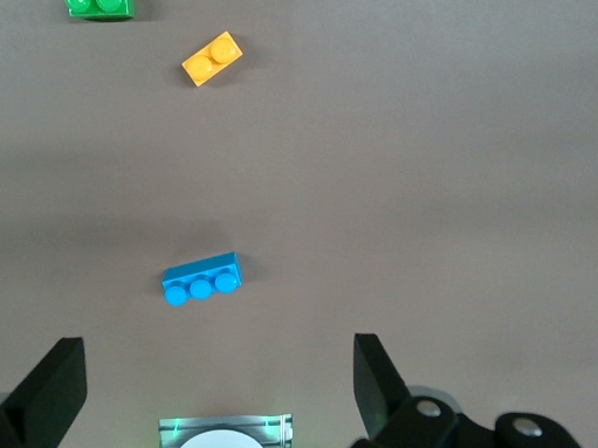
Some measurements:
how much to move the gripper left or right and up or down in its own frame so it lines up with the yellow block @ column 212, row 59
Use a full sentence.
In the gripper's frame, pointing the fingers straight at the yellow block @ column 212, row 59 calls for a shift of 32 mm to the left and 156 mm up.

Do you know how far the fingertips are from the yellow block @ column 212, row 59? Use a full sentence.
The yellow block @ column 212, row 59 lies roughly 379 mm from the fingertips.

